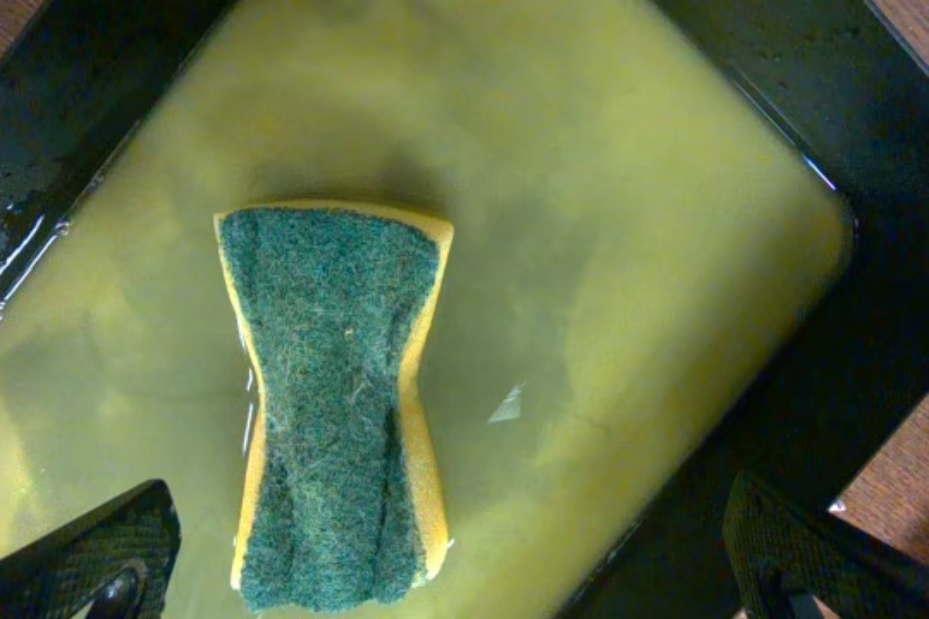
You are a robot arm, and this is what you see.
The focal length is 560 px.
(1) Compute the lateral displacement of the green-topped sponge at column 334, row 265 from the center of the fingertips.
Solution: Left 2.4 cm
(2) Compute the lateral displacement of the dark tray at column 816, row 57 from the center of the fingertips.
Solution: Right 8.5 cm
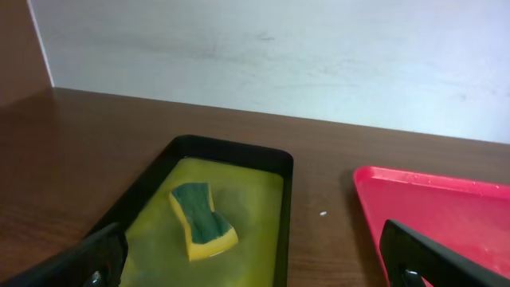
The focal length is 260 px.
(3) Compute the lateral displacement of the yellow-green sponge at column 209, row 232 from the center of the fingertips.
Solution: Left 4.7 cm
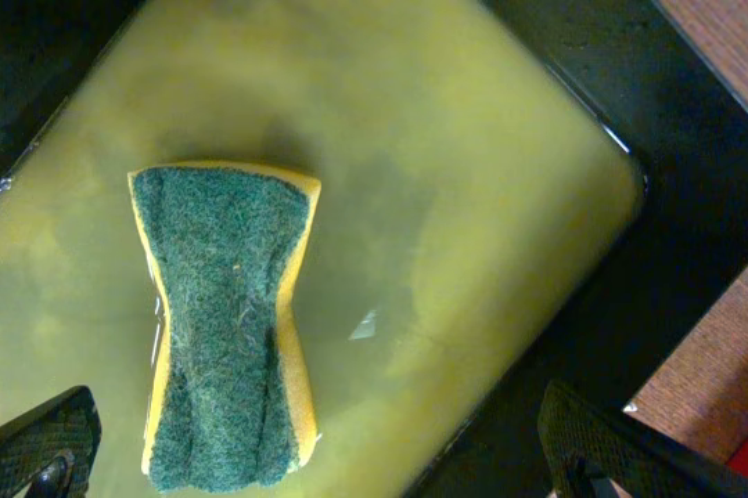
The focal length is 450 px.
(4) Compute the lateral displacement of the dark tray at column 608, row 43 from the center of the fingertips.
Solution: Right 8.4 cm
